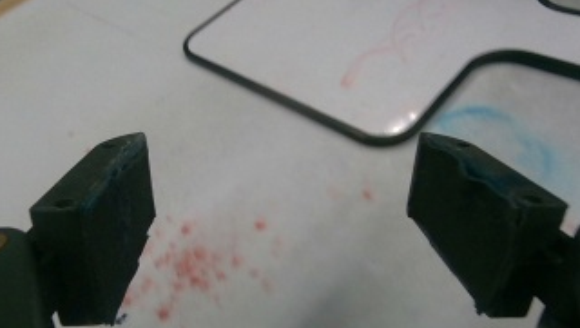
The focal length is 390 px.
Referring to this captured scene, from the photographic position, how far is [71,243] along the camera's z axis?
70 millimetres

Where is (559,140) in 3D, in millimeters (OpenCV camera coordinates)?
(108, -9, 167)

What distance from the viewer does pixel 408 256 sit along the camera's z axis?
14.5 centimetres

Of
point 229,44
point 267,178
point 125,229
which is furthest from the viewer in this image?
point 229,44

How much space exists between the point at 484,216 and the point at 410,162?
89 millimetres

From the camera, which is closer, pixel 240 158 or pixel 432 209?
pixel 432 209

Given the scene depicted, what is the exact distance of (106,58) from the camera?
263 millimetres

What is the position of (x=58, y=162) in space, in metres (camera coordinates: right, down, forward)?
(-0.126, -0.001, 0.205)

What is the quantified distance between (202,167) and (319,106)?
0.064 m

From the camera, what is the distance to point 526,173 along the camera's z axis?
159 millimetres

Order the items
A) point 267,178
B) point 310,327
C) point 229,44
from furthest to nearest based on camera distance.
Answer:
point 229,44
point 267,178
point 310,327

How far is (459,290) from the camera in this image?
5.30 inches

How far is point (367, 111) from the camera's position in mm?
188

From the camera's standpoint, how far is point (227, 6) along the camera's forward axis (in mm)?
270

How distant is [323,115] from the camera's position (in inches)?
7.52

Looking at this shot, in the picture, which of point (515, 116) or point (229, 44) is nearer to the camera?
point (515, 116)

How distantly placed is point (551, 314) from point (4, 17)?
16.89 inches

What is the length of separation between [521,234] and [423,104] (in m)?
0.119

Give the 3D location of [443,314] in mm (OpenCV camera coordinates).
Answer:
(50, 50, 130)

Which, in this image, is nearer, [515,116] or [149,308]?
[149,308]

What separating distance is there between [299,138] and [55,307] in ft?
0.437

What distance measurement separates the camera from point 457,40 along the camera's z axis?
20.9 centimetres
